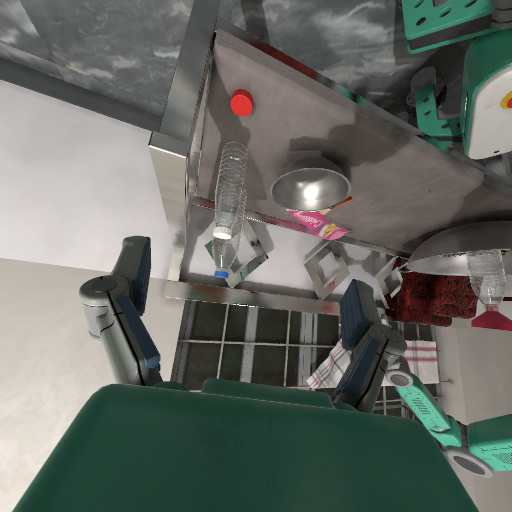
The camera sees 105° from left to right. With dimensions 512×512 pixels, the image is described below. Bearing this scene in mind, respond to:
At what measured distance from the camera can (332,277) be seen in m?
1.035

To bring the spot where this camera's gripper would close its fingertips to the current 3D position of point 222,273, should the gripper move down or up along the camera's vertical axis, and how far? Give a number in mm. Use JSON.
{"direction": "down", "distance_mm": 41}

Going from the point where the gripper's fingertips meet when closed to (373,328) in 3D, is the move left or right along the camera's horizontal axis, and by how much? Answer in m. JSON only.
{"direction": "right", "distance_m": 0.055}

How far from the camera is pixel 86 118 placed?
0.812 m

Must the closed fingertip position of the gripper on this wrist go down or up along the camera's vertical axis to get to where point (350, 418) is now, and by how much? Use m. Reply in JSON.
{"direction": "down", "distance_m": 0.023}

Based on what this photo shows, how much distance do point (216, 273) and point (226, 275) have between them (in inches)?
1.19

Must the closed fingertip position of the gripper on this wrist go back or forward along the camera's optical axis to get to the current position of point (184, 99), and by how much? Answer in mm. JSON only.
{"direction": "forward", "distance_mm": 151}

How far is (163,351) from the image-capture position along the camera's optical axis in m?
0.757

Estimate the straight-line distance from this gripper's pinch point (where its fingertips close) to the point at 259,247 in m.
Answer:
0.752

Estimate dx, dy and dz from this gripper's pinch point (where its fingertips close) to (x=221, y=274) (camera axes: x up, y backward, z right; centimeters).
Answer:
(-4.4, -45.1, -10.1)

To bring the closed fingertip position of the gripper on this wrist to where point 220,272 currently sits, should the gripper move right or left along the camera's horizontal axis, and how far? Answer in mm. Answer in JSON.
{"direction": "left", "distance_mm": 104}

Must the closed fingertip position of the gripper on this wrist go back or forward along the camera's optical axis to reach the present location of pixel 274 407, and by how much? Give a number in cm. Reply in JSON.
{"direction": "back", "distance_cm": 8.7}

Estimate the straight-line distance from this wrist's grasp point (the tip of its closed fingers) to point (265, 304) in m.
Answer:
0.780

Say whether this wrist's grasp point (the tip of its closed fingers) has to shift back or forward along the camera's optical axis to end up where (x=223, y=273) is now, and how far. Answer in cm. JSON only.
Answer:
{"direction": "forward", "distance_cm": 45.4}

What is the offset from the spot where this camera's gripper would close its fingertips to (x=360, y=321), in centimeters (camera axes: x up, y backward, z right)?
(-2.1, 3.2, 5.2)

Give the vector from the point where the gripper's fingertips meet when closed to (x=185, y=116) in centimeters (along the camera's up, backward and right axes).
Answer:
(20.8, -14.7, -9.8)

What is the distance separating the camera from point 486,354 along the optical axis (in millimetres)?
1463

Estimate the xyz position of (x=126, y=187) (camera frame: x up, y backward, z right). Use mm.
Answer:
(288, -817, -545)
